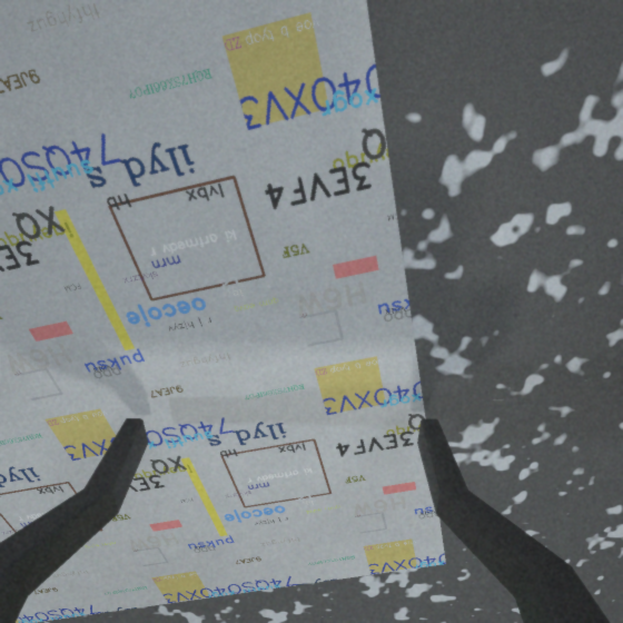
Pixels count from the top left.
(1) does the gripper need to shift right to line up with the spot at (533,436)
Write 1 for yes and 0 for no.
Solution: 1
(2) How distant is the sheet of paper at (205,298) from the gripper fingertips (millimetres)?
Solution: 49 mm
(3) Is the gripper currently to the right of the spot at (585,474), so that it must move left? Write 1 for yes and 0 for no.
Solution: 0
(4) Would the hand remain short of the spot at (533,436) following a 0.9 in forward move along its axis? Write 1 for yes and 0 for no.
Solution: 0
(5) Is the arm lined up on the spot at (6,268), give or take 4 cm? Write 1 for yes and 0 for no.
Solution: 0
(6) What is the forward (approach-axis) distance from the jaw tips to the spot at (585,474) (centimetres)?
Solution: 1.2 cm
